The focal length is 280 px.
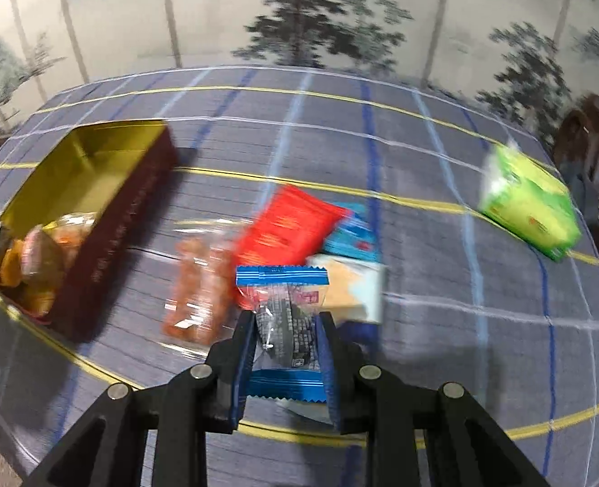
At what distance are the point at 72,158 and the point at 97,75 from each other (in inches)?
41.48

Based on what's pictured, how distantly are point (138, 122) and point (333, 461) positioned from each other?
0.367 metres

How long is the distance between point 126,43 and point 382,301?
1286 millimetres

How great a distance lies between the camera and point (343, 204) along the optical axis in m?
0.255

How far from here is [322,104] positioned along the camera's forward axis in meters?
0.377

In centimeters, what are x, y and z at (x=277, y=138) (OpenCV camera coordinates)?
(-2.6, -12.6, 31.6)

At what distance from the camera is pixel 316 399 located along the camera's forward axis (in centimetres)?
10.5

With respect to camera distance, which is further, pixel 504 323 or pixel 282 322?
pixel 504 323

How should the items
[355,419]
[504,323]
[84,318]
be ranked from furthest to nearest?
[504,323] → [84,318] → [355,419]

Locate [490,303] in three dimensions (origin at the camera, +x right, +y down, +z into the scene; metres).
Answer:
(0.171, 0.053, 0.203)

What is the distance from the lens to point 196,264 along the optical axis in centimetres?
18.0

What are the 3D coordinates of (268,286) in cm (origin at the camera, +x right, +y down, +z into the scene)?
(-1.4, 1.9, 12.5)

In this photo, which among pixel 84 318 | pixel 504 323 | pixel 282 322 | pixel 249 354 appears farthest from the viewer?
pixel 504 323

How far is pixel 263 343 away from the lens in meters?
0.114

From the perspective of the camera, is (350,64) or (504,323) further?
(350,64)

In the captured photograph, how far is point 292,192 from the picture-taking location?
0.230 metres

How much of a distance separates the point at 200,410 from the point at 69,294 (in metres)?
0.163

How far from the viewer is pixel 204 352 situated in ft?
0.565

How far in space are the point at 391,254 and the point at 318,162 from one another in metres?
0.130

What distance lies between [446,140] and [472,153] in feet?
0.151

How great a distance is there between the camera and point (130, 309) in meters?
0.184

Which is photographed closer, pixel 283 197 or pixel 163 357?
pixel 163 357

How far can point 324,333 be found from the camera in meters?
0.101
